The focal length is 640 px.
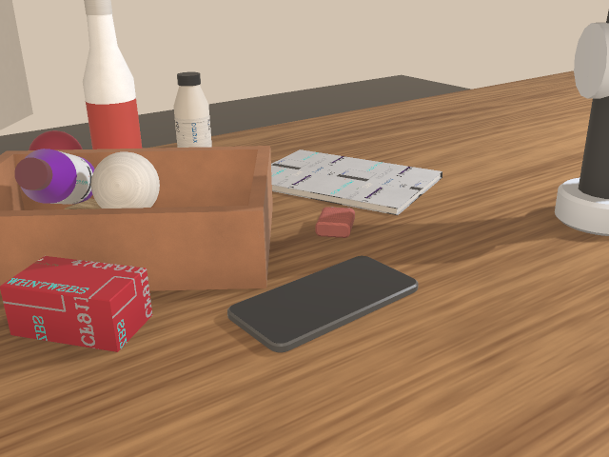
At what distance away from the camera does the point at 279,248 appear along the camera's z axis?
2.156 ft

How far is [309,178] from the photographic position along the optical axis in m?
0.828

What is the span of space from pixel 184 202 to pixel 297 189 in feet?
0.459

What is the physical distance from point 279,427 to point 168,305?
0.613ft

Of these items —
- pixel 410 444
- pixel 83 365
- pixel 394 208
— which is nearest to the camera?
pixel 410 444

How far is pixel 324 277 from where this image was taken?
0.579 m

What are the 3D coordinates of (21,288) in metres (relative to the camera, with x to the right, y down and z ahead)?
(-0.216, 0.045, 0.491)

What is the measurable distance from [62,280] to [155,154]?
252mm

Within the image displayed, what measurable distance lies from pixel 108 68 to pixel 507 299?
0.515 m

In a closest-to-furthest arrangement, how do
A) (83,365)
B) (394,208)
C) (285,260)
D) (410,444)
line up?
(410,444), (83,365), (285,260), (394,208)

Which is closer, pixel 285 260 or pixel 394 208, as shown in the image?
pixel 285 260

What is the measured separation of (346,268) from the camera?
595 millimetres

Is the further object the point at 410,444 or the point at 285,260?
the point at 285,260

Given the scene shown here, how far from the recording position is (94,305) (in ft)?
1.564

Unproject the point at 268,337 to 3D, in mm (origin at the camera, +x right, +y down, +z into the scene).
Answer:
(-27, 83, 490)

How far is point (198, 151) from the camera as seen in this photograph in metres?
0.720

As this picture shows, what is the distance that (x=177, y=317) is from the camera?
53.5 centimetres

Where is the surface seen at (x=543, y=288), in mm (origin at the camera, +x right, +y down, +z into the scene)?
(212, 54, 570)

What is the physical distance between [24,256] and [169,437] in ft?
0.820

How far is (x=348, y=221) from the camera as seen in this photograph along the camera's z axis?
678 mm

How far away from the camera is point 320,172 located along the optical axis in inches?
33.39

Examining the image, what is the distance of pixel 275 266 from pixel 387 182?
25.0 centimetres
